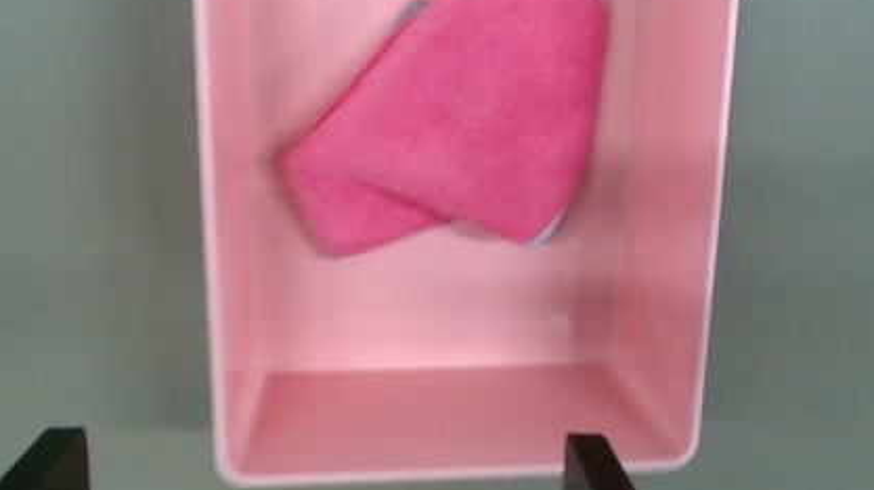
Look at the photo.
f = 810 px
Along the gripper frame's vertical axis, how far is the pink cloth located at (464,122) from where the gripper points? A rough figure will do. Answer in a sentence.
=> In the gripper's own frame, the vertical correction needed to align with the pink cloth located at (464,122) is 45 mm up.
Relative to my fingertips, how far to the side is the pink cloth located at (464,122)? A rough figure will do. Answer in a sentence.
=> For the fingers to line up with the pink cloth located at (464,122), the hand should shift 54 mm to the right.
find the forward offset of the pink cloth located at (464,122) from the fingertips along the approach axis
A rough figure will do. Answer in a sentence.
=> Along the tool axis, the pink cloth located at (464,122) sits beyond the tool tip by 284 mm.
